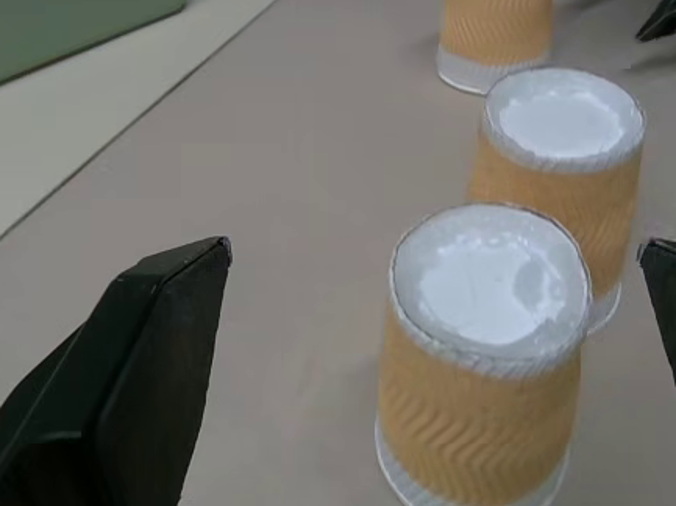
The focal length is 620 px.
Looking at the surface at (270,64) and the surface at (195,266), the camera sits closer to the surface at (195,266).
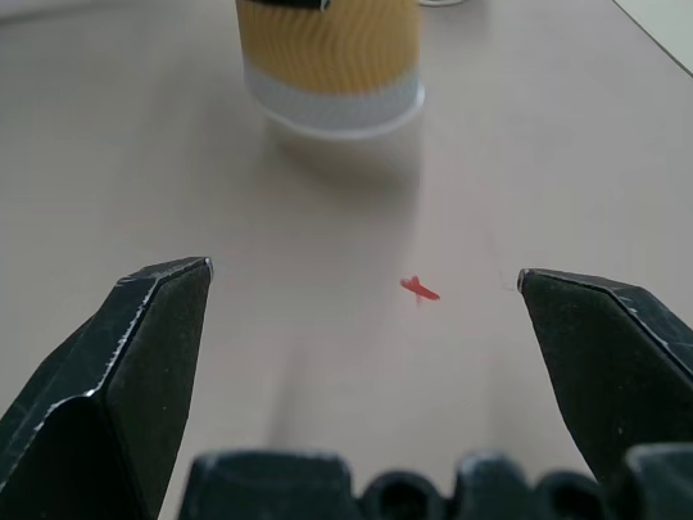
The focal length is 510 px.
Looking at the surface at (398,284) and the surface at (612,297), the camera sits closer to the surface at (612,297).
